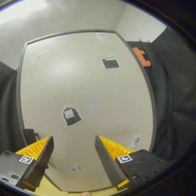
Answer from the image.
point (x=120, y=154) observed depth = 86 millimeters.
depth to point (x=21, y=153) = 55 millimeters.
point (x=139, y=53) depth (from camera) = 789 millimeters.
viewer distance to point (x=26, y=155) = 55 millimeters.
